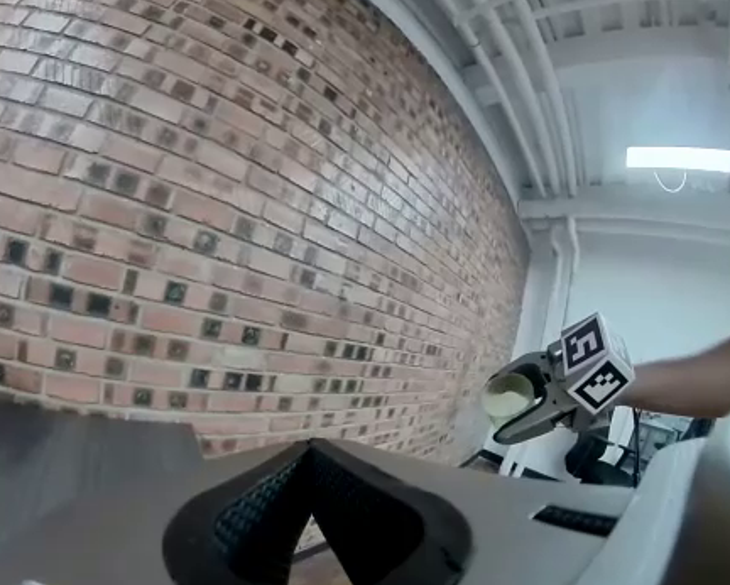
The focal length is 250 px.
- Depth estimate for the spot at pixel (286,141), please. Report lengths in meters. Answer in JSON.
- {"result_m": 0.575}
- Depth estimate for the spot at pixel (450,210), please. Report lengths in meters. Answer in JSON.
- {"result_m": 1.207}
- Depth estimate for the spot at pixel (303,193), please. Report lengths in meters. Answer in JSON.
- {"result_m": 0.628}
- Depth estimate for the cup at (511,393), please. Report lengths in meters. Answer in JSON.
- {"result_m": 0.347}
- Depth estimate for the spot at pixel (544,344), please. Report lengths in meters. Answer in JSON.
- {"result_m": 2.267}
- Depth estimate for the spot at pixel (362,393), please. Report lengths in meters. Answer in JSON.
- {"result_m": 0.884}
